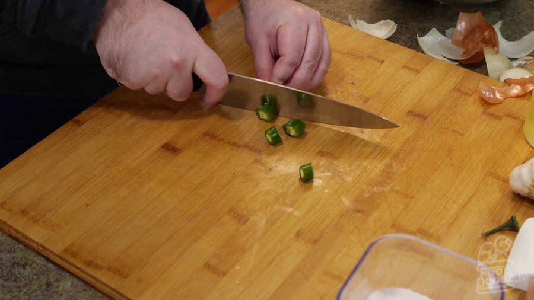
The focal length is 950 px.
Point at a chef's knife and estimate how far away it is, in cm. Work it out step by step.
Location: (296, 102)
Edges: (194, 81), (397, 125)
Span in the image = sqrt((397 - 194)^2 + (125 - 81)^2) = 208 px
Real span: about 21.0 cm
Depth = focal length * real span / span in the image = 950 * 21.0 / 208 = 95.9 cm
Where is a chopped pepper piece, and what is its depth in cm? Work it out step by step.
Location: (505, 226)
Edges: (482, 235), (518, 222)
Span in the image = sqrt((518 - 482)^2 + (235 - 222)^2) = 38 px
Real span: about 3.4 cm
Depth = focal length * real span / span in the image = 950 * 3.4 / 38 = 85.0 cm
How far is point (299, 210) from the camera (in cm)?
88.6
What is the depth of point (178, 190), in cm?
90.9
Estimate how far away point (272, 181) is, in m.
0.91
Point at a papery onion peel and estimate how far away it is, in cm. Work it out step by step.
Location: (375, 28)
Edges: (350, 22), (395, 30)
Span in the image = sqrt((395 - 350)^2 + (30 - 22)^2) = 46 px
Real span: about 5.6 cm
Depth = focal length * real span / span in the image = 950 * 5.6 / 46 = 115.7 cm
